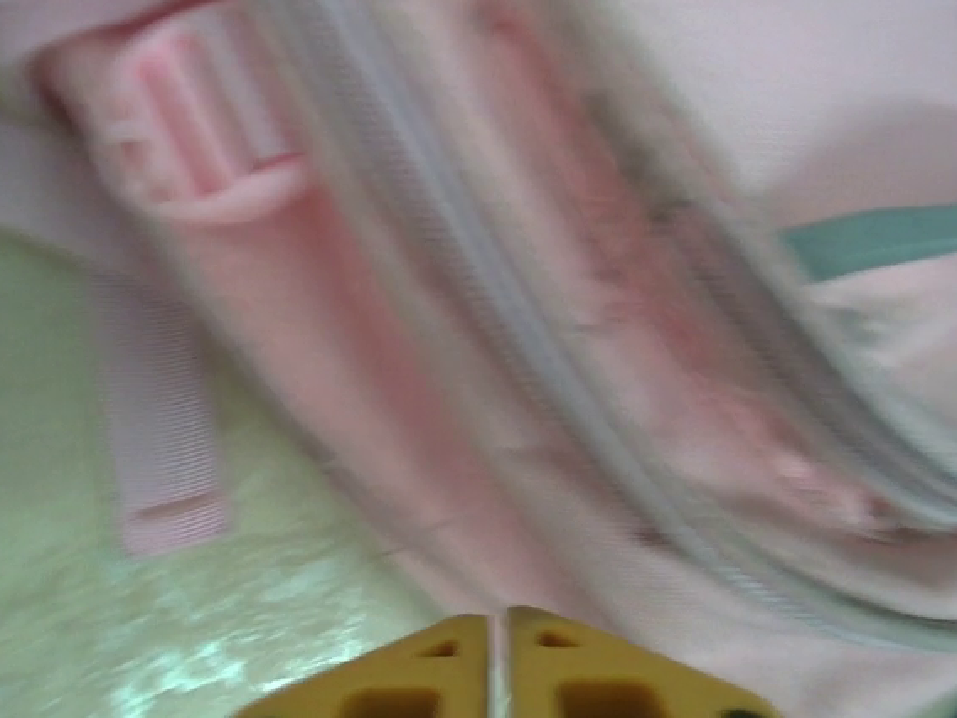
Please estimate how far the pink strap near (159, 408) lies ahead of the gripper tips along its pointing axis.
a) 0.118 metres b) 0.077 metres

b)

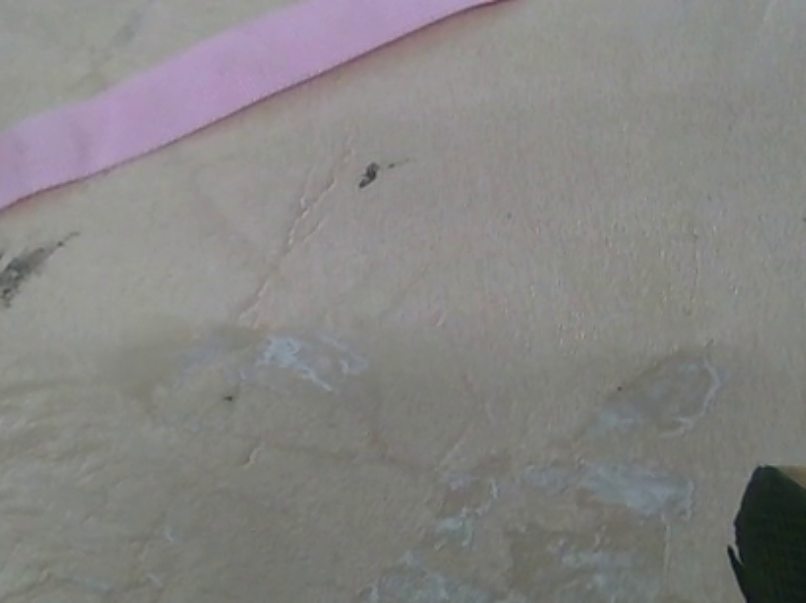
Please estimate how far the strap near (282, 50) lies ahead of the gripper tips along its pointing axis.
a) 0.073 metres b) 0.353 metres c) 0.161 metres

c)

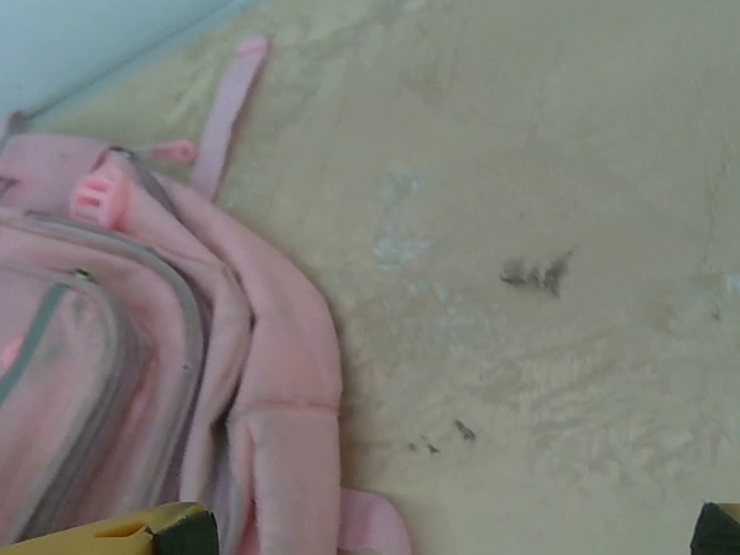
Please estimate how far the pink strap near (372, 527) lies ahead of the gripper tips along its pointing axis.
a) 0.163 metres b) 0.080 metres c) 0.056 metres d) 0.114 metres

d)

